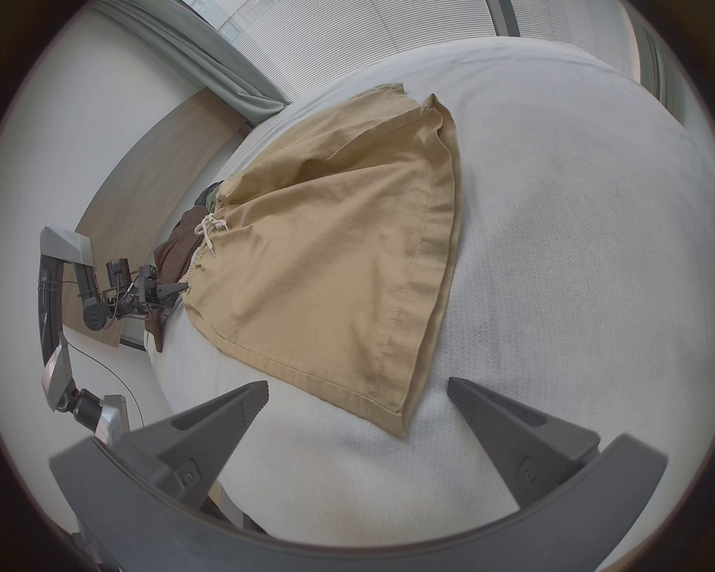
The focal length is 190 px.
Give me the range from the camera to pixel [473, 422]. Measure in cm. 6.2 cm.
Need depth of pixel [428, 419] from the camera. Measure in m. 0.081 m.
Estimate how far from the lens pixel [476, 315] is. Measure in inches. 3.5 in.
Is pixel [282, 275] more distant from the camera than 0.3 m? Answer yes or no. No.
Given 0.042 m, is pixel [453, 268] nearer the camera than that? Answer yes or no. No.
